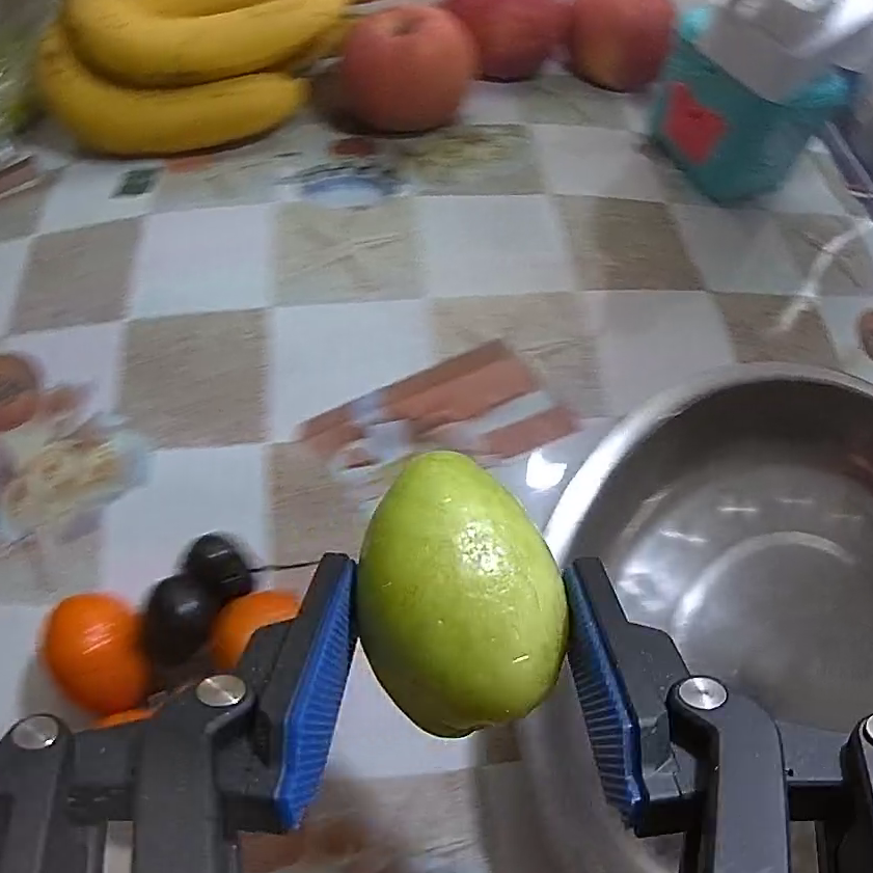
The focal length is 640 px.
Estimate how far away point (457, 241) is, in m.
0.281
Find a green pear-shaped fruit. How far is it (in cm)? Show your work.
Location: (459, 566)
Opposite edges: (358, 624), (552, 559)
Size in pixels = √((552 - 358)² + (624 - 559)²) = 205 px
Actual size ≈ 3.6 cm
Depth = focal length · actual size / size in pixels = 640 · 3.6 / 205 = 11.2 cm
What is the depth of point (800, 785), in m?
0.062
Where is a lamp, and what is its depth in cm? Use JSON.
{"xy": [755, 109], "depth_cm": 25.7}
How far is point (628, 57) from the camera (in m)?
0.331
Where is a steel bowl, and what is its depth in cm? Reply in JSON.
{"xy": [807, 555], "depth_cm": 22.6}
